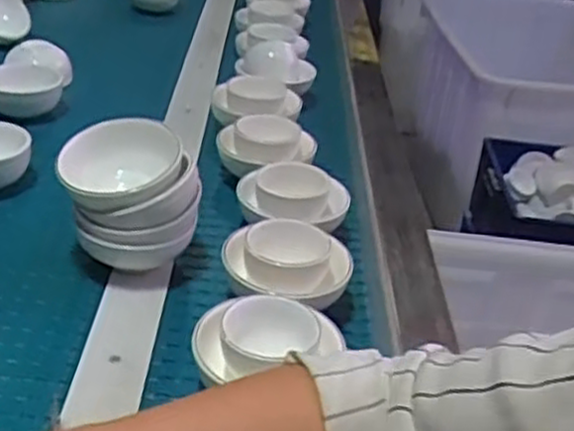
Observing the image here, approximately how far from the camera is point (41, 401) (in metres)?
0.583

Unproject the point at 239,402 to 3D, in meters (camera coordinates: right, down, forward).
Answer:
(-0.021, 0.083, 0.340)

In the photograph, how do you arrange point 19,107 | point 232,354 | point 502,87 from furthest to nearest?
1. point 502,87
2. point 19,107
3. point 232,354

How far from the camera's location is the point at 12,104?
940 mm

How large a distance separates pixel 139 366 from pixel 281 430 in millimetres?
312

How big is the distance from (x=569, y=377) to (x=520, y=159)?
1619 mm

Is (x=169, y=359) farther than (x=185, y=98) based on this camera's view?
No

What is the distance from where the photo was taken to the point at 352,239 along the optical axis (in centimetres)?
80.6

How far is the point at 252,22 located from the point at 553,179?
0.907m

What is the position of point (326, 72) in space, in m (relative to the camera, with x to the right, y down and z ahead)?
(0.056, -0.205, 1.110)

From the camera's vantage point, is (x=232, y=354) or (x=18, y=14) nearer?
(x=232, y=354)

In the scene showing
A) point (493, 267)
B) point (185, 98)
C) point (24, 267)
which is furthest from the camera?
point (493, 267)

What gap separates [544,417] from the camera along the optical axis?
272mm

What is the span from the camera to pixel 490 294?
118.3 cm

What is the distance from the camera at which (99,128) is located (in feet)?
2.247

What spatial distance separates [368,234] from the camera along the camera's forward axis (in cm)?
77.3

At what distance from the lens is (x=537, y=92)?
72.48 inches

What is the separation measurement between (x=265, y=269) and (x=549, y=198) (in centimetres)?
125.4

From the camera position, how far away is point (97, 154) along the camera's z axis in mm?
684

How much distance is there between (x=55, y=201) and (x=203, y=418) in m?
0.536

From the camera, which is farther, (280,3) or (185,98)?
(280,3)

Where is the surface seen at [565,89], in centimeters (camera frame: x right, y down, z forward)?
(64.9, -29.3, 182.9)

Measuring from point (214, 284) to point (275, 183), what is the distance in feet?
0.397
